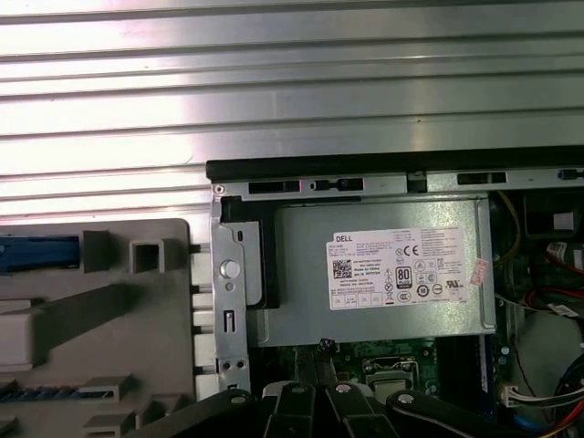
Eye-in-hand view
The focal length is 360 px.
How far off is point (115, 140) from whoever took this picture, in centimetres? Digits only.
35.6
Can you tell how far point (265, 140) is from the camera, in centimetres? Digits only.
35.9
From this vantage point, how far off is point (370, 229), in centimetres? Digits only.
19.9
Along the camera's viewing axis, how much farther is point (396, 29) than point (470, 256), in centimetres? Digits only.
16.4
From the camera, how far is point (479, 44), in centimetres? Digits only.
36.5
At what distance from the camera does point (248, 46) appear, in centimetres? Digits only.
36.0
